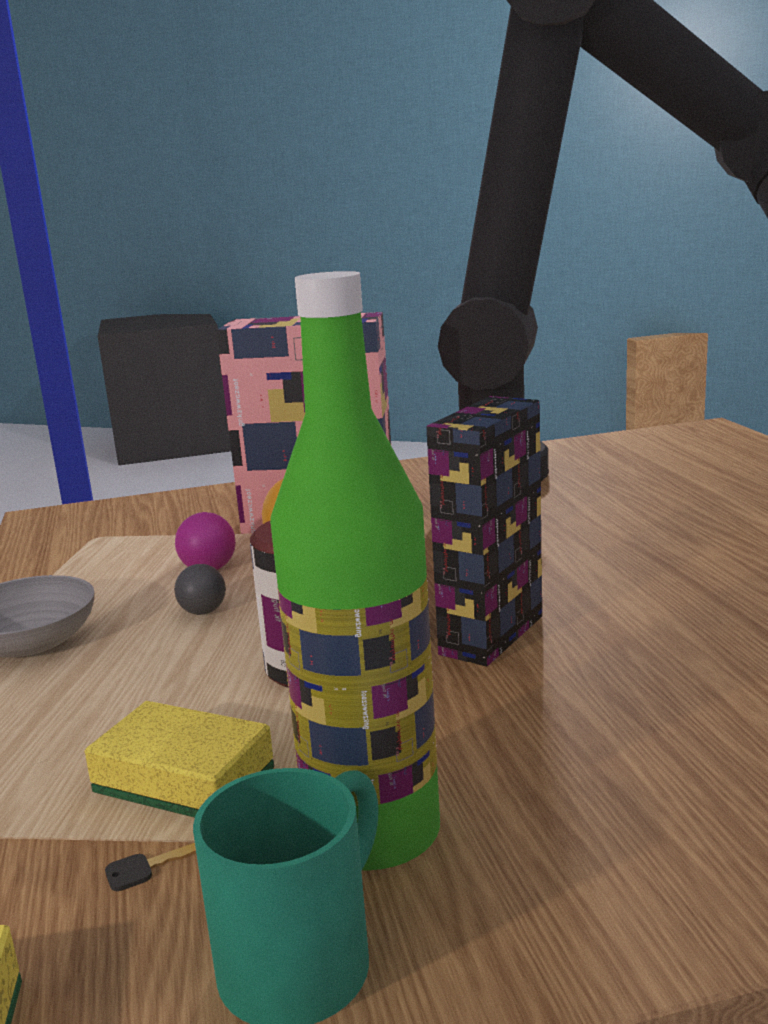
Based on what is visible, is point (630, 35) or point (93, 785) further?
point (630, 35)

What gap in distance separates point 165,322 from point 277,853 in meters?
3.689

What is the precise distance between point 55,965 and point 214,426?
3555mm

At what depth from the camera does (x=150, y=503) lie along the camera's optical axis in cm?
113.6

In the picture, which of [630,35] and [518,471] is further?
[630,35]

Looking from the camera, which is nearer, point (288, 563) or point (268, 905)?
point (268, 905)

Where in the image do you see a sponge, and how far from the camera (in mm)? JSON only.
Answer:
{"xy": [175, 756], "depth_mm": 573}

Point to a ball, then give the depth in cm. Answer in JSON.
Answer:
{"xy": [200, 589], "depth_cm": 80.9}

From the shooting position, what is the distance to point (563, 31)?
95.0 centimetres

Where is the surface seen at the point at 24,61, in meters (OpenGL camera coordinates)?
(-1.480, 1.854, -4.057)

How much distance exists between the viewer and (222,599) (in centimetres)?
82.6

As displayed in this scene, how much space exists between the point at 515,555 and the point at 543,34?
541mm

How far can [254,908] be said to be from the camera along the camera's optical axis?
404 millimetres

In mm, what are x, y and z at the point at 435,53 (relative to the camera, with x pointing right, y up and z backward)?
(179, 1593, -3426)

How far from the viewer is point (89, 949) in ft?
1.564

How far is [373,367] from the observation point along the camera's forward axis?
945 millimetres

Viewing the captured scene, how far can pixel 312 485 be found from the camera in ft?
1.508

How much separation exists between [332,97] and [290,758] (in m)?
3.435

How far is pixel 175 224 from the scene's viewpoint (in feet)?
13.249
